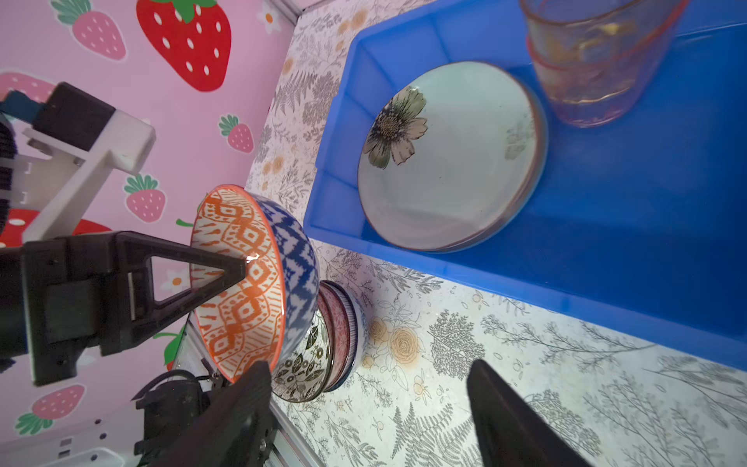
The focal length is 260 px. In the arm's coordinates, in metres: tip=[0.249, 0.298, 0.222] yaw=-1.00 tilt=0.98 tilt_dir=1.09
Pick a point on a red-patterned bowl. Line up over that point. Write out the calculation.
Red-patterned bowl: at (337, 320)
Spot straight below the gripper: (495, 343)
Error right in the image ≈ -0.127 m
Error up in the image ≈ 0.022 m
Image right, in the arm's axes = (cos(yaw), sin(yaw)) = (cos(-1.00), sin(-1.00)) = (0.540, -0.841)
Image up, in the arm's axes = (-sin(yaw), cos(yaw)) = (0.841, 0.540)
Move = error right × image right + error up × image up = -0.127 × (0.540, -0.841) + 0.022 × (0.841, 0.540) = (-0.050, 0.119) m
Target = tip + move = (0.249, 0.298) + (-0.050, 0.119) = (0.199, 0.417) m
Distance to move = √((-0.050)² + 0.119²) = 0.129 m
Lined up before moving (within 0.02 m)? 0.129 ≥ 0.02, so no
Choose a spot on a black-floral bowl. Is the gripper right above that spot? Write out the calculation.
Black-floral bowl: at (302, 364)
Spot straight below the gripper: (495, 343)
Error right in the image ≈ -0.200 m
Error up in the image ≈ -0.023 m
Image right, in the arm's axes = (cos(yaw), sin(yaw)) = (cos(-1.00), sin(-1.00)) = (0.540, -0.841)
Image up, in the arm's axes = (-sin(yaw), cos(yaw)) = (0.841, 0.540)
Move = error right × image right + error up × image up = -0.200 × (0.540, -0.841) + (-0.023) × (0.841, 0.540) = (-0.127, 0.156) m
Target = tip + move = (0.249, 0.298) + (-0.127, 0.156) = (0.122, 0.454) m
Distance to move = √((-0.127)² + 0.156²) = 0.201 m
Lined up (within 0.02 m)? 0.201 ≥ 0.02, so no
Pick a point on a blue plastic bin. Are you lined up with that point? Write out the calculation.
Blue plastic bin: at (605, 211)
Spot straight below the gripper: (495, 343)
Error right in the image ≈ 0.105 m
Error up in the image ≈ 0.099 m
Image right, in the arm's axes = (cos(yaw), sin(yaw)) = (cos(-1.00), sin(-1.00)) = (0.540, -0.841)
Image up, in the arm's axes = (-sin(yaw), cos(yaw)) = (0.841, 0.540)
Move = error right × image right + error up × image up = 0.105 × (0.540, -0.841) + 0.099 × (0.841, 0.540) = (0.140, -0.035) m
Target = tip + move = (0.249, 0.298) + (0.140, -0.035) = (0.389, 0.263) m
Distance to move = √(0.140² + (-0.035)²) = 0.144 m
Lined up (within 0.02 m)? 0.144 ≥ 0.02, so no
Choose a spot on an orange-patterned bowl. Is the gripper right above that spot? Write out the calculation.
Orange-patterned bowl: at (258, 300)
Spot straight below the gripper: (495, 343)
Error right in the image ≈ -0.143 m
Error up in the image ≈ 0.036 m
Image right, in the arm's axes = (cos(yaw), sin(yaw)) = (cos(-1.00), sin(-1.00)) = (0.540, -0.841)
Image up, in the arm's axes = (-sin(yaw), cos(yaw)) = (0.841, 0.540)
Move = error right × image right + error up × image up = -0.143 × (0.540, -0.841) + 0.036 × (0.841, 0.540) = (-0.047, 0.140) m
Target = tip + move = (0.249, 0.298) + (-0.047, 0.140) = (0.202, 0.438) m
Distance to move = √((-0.047)² + 0.140²) = 0.148 m
Lined up (within 0.02 m)? 0.148 ≥ 0.02, so no
